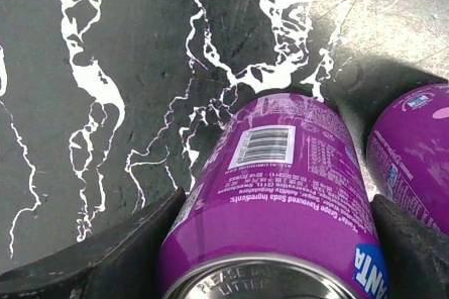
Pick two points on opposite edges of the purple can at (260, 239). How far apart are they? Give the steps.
Actual size ≈ 5.3 cm
Edges: (167, 238), (378, 242)
Size in the image = √((378 − 167)² + (242 − 238)²) = 211 px
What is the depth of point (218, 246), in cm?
8.8
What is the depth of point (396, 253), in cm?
8.9
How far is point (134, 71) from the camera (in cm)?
18.2
